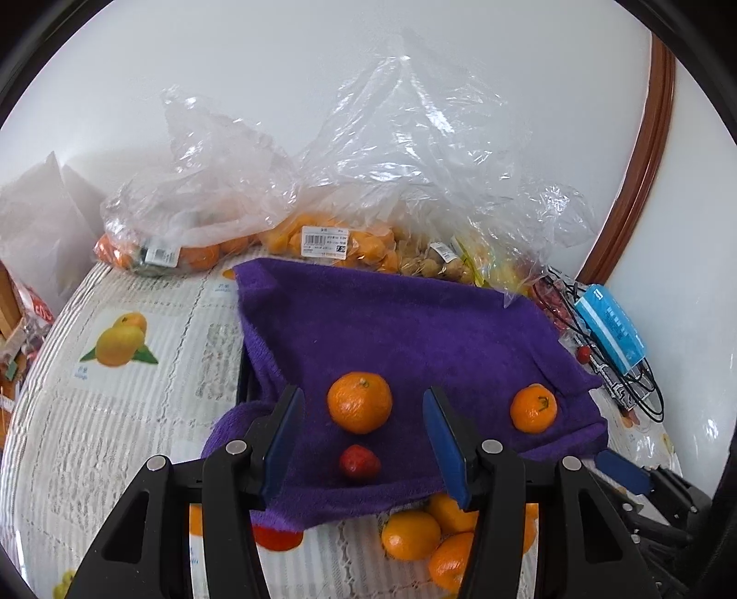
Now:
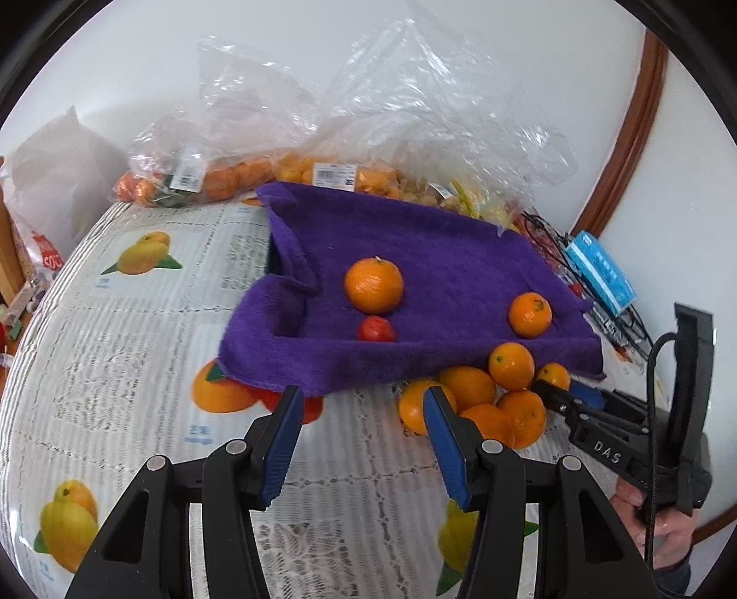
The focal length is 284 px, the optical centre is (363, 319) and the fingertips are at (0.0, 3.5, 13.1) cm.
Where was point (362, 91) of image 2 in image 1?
[350, 153]
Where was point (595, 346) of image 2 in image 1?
[600, 432]
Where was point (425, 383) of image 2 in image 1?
[411, 514]
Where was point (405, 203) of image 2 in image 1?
[400, 278]
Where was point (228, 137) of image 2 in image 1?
[201, 203]
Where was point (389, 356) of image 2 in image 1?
[369, 500]
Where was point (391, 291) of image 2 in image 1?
[377, 410]
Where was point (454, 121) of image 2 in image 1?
[457, 186]
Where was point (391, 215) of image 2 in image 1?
[385, 293]
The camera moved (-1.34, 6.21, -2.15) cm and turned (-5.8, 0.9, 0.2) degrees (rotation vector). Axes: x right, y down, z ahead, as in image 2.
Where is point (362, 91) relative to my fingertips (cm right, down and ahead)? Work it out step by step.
In image 1: (350, 153)
Lens distortion: too large to triangulate
Depth by eye ≈ 19.3 cm
Right of the camera ≈ -0.2 cm
Down from the camera ≈ -20.4 cm
From the fingertips = (right, down, depth) − fingertips = (-0.2, -20.4, 19.3) − (0.0, 3.5, 13.1) = (-0.2, -23.9, 6.2) cm
Is that point where the fingertips would close? no
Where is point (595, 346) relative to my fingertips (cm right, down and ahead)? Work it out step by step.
In image 1: (600, 432)
Lens distortion: too large to triangulate
Depth by eye ≈ 22.5 cm
Right of the camera ≈ 24.5 cm
Down from the camera ≈ 2.8 cm
From the fingertips = (right, down, depth) − fingertips = (24.5, 2.8, 22.5) − (0.0, 3.5, 13.1) = (24.5, -0.7, 9.4) cm
Is that point where the fingertips would close? no
